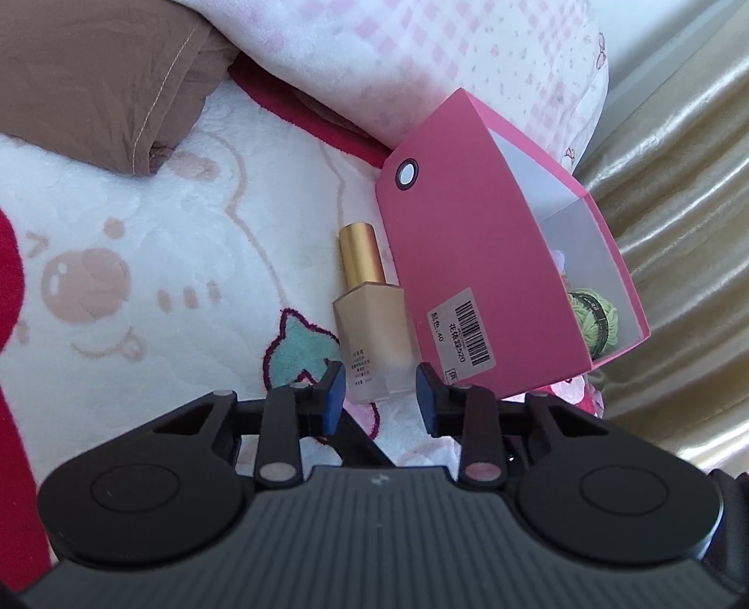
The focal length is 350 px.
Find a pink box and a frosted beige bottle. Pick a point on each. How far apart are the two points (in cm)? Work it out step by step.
Pink box: pixel (477, 208), depth ≈ 20.0 cm
Frosted beige bottle: pixel (380, 356), depth ≈ 18.4 cm
Gap in the image plane ≈ 10.2 cm
Depth gap = 20.0 - 18.4 = 1.6 cm
Total distance = sqrt(gap in the image plane^2 + depth gap^2) = sqrt(10.2^2 + 1.6^2) = 10.3 cm
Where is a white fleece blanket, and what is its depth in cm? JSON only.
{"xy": [380, 62], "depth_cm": 20.5}
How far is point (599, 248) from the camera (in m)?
0.376
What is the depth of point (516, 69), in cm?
30.0
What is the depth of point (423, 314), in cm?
23.0
